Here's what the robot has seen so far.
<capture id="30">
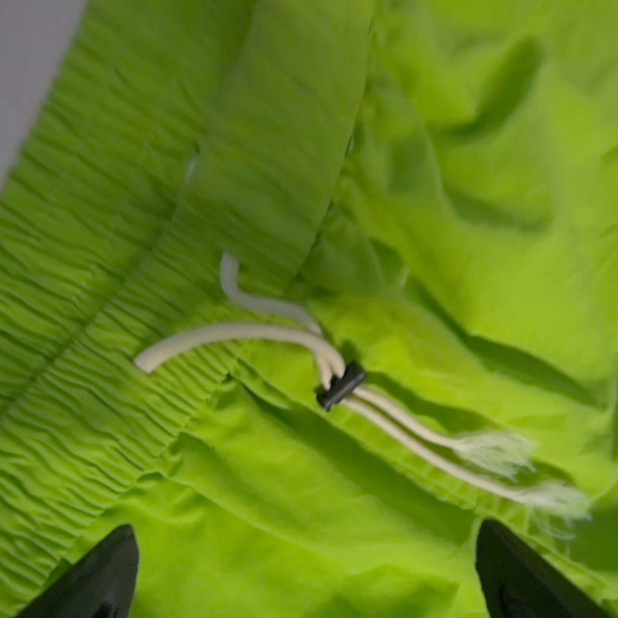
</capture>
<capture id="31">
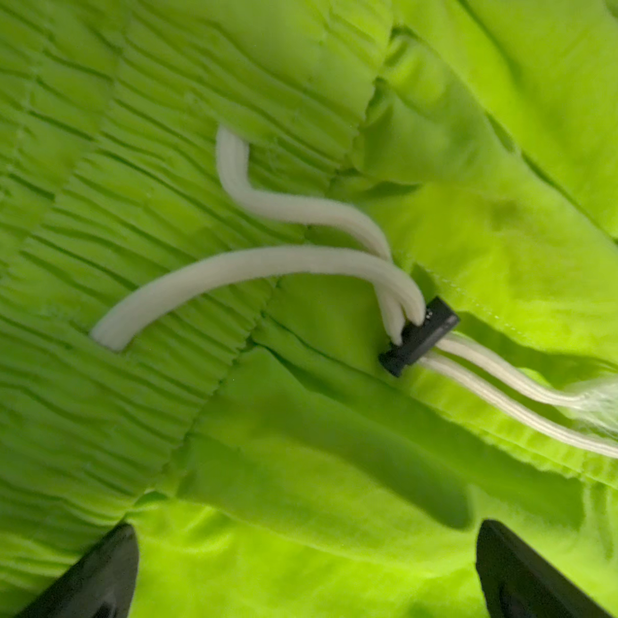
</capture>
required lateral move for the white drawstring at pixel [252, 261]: Left
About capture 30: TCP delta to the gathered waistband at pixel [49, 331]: Left by 9 centimeters; up by 3 centimeters; forward by 5 centimeters
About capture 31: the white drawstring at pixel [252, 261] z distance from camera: 8 centimeters
